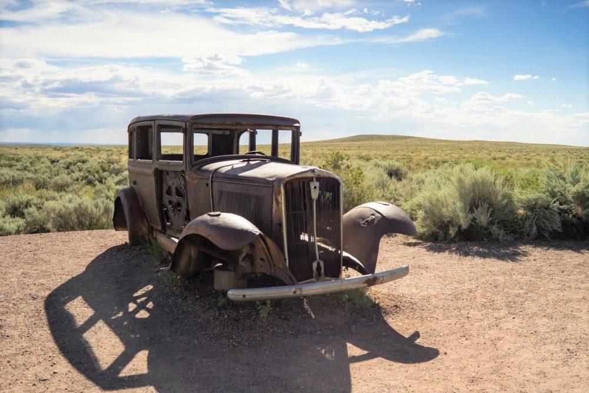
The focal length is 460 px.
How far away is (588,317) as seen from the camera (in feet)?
16.7

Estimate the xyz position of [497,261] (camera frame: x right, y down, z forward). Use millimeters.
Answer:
(3220, 1028, 7316)

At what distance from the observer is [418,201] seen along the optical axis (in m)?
10.0

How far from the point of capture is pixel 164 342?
449cm

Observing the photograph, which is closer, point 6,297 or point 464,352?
point 464,352

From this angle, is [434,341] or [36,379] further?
[434,341]

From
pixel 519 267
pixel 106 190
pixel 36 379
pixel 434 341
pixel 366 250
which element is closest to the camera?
pixel 36 379

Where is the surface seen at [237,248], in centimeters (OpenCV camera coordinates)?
(-51, 46, 411)

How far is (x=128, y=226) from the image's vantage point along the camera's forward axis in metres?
7.02

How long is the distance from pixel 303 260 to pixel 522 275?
3.68m

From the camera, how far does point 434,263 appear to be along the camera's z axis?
7.31m

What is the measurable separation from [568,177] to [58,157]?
92.7 feet

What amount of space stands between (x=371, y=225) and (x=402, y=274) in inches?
32.7

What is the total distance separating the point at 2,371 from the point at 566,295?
6228 millimetres

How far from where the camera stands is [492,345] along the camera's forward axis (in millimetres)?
4453

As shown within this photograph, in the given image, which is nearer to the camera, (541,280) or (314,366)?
(314,366)

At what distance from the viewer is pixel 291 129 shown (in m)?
6.26

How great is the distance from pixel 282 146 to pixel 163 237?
234 cm

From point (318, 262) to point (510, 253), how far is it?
14.8 ft

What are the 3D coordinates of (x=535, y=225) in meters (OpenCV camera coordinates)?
(4.44, 0.54, 8.52)

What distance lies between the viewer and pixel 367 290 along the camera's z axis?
18.8 feet

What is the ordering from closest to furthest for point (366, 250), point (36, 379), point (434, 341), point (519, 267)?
point (36, 379) < point (434, 341) < point (366, 250) < point (519, 267)

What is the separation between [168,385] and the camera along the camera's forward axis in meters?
3.71
